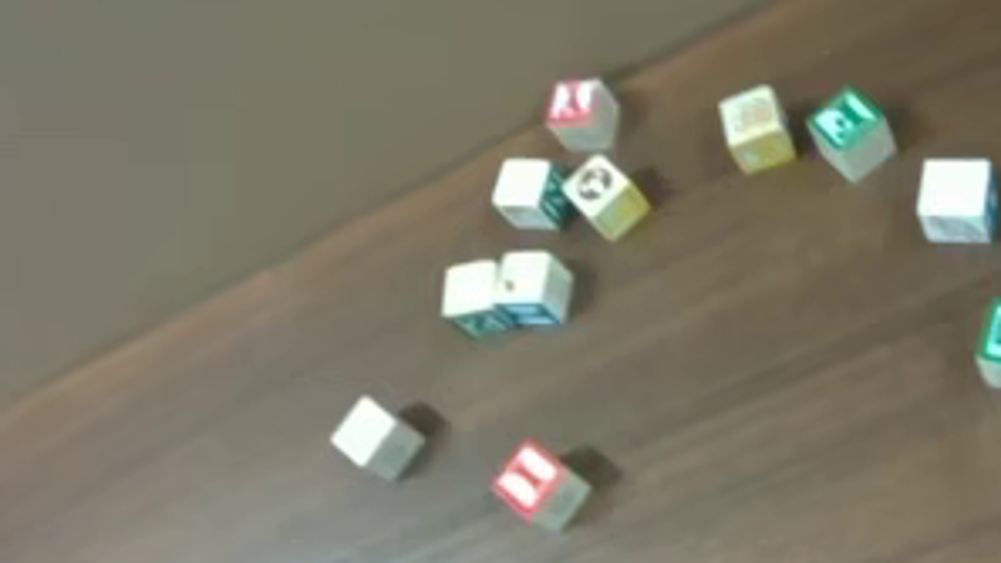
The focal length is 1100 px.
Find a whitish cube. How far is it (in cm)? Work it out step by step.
Location: (379, 439)
Edges: (344, 418), (410, 465)
Size in the image = sqrt((410 - 344)^2 + (465 - 418)^2) = 81 px
Real size ≈ 4.3 cm
Depth = focal length * real size / size in the image = 1100 * 4.3 / 81 = 58.4 cm
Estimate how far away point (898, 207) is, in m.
0.56
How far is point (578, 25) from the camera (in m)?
0.63
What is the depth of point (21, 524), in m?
0.70
